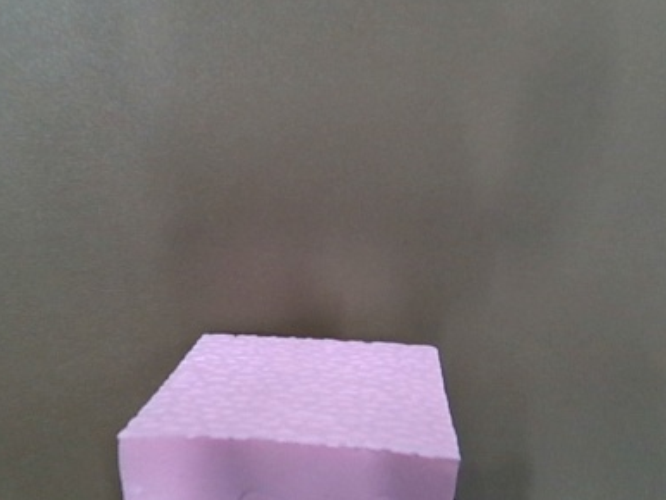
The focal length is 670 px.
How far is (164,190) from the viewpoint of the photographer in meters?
0.17

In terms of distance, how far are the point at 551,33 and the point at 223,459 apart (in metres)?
0.13

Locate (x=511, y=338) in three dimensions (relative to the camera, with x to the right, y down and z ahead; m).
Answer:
(0.050, 0.025, 0.188)

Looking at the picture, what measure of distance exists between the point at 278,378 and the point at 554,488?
110 mm

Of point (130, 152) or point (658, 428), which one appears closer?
point (130, 152)

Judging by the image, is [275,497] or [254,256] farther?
[254,256]

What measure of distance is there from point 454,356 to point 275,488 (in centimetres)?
8.6

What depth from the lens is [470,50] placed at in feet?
0.55

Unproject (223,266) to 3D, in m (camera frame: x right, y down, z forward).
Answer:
(-0.028, 0.004, 0.173)

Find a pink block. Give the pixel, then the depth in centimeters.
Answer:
(287, 490), 11.4 centimeters

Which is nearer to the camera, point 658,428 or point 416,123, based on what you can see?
point 416,123

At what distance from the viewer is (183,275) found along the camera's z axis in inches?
6.79

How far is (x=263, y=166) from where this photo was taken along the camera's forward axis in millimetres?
168

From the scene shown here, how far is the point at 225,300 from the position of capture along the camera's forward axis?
175 millimetres

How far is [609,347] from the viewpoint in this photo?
0.631 ft

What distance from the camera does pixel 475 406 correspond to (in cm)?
19.2

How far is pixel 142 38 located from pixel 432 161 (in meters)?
0.08

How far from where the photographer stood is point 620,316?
190 millimetres
